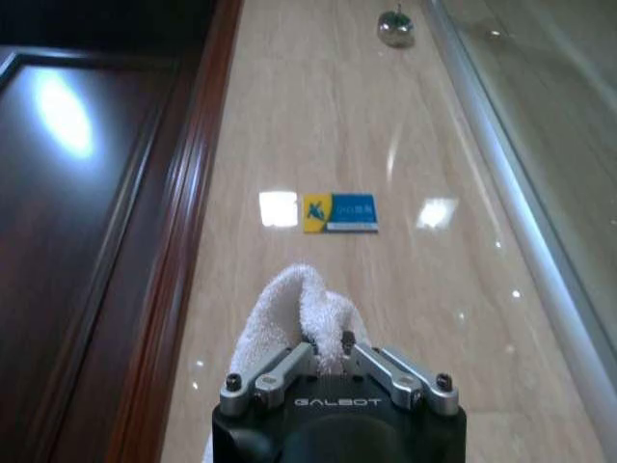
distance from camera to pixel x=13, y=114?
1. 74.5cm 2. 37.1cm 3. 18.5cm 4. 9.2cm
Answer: 1
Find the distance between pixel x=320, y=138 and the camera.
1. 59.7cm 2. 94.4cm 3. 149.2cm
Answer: 1
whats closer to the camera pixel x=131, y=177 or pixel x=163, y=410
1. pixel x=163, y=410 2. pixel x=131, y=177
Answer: 1
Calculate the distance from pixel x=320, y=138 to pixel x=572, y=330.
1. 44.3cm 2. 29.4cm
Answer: 1
